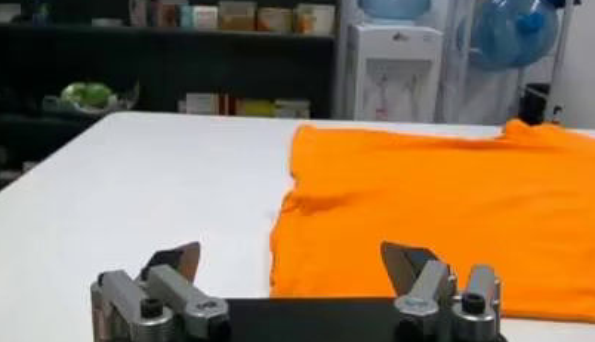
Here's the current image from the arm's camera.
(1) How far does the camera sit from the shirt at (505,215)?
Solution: 48.5 centimeters
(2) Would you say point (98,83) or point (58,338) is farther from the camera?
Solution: point (98,83)
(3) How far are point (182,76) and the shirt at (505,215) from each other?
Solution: 180.3 centimeters
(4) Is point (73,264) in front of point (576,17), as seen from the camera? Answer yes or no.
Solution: yes
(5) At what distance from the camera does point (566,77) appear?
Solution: 210.0 centimeters
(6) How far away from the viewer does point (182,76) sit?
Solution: 208.3 centimeters
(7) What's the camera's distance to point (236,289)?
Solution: 35.0 centimeters
